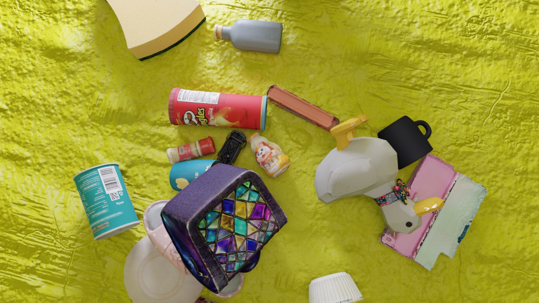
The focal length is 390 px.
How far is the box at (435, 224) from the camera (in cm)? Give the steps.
Opposite edges: (453, 167), (403, 255)
Physical span ≈ 22.6 cm
Span in pixels = √((453 - 403)² + (255 - 167)²) = 101 px
Distance = focal length · physical span / span in pixels = 390 · 22.6 / 101 = 87.3 cm
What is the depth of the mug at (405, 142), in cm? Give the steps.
Opposite edges: (393, 148), (429, 125)
Physical span ≈ 9.5 cm
Span in pixels = √((429 - 393)² + (148 - 125)²) = 43 px
Distance = focal length · physical span / span in pixels = 390 · 9.5 / 43 = 86.2 cm
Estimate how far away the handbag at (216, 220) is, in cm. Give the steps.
Opposite edges: (180, 257), (269, 191)
Physical span ≈ 22.4 cm
Span in pixels = √((269 - 180)² + (257 - 191)²) = 111 px
Distance = focal length · physical span / span in pixels = 390 · 22.4 / 111 = 78.7 cm
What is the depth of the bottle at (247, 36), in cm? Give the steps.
Opposite edges: (213, 30), (281, 39)
Physical span ≈ 16.4 cm
Span in pixels = √((281 - 213)² + (39 - 30)²) = 69 px
Distance = focal length · physical span / span in pixels = 390 · 16.4 / 69 = 92.7 cm
